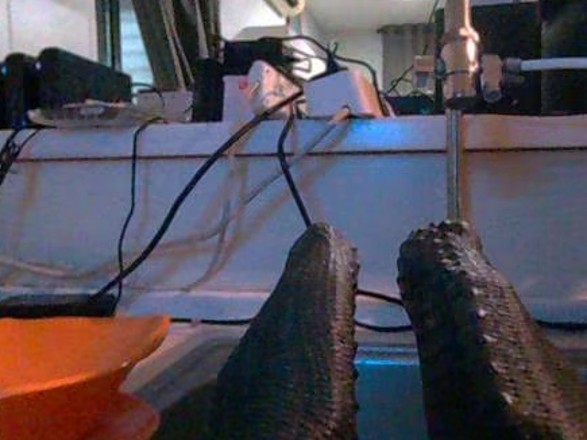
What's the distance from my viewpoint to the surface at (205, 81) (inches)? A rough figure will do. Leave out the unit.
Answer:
27
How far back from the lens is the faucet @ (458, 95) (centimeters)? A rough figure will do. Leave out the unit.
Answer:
34
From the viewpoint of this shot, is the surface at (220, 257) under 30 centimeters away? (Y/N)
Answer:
N
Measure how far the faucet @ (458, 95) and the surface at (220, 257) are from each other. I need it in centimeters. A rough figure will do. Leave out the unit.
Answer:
39
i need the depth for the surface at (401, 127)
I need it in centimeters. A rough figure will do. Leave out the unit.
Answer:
56
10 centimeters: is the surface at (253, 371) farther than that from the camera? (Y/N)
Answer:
N
